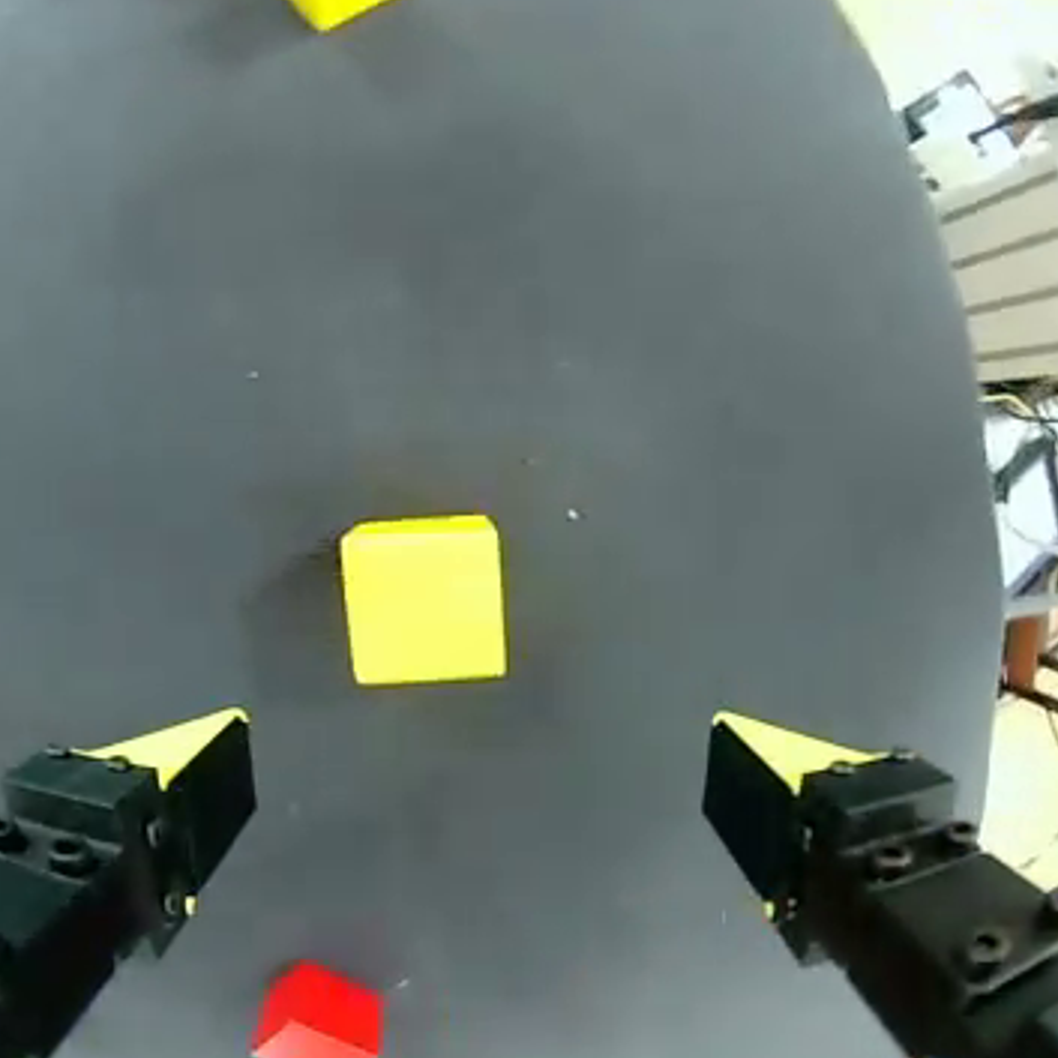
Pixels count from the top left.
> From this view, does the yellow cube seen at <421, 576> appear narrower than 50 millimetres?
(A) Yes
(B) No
A
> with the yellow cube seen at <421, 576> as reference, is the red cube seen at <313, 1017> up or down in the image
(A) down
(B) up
A
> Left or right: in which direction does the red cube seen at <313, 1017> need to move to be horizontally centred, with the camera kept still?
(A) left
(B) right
B
